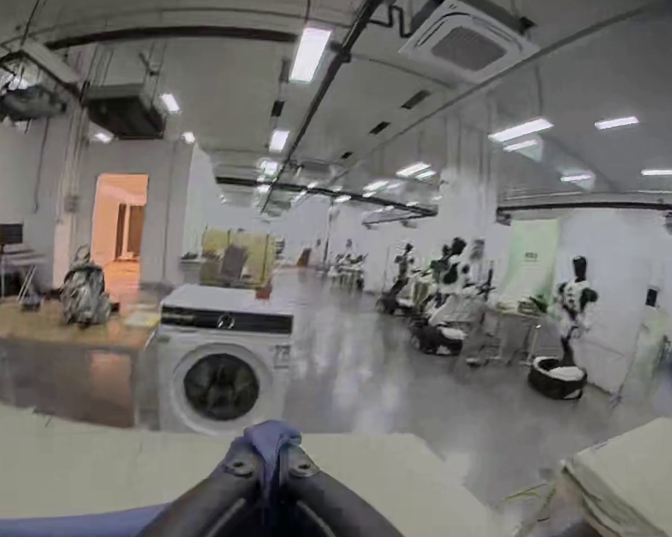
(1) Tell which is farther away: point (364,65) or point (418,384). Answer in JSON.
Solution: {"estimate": "point (364,65)"}
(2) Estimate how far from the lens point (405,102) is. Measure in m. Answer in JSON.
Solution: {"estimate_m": 7.5}
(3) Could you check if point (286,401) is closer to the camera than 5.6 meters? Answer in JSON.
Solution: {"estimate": true}
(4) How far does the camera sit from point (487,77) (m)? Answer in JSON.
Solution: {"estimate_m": 2.9}
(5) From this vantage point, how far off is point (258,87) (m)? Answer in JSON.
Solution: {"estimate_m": 6.9}
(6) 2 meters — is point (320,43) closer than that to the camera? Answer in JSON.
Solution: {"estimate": false}
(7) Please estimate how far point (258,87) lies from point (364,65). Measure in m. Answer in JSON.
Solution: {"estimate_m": 2.6}
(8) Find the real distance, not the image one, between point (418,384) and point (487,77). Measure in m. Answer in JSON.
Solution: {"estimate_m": 3.4}
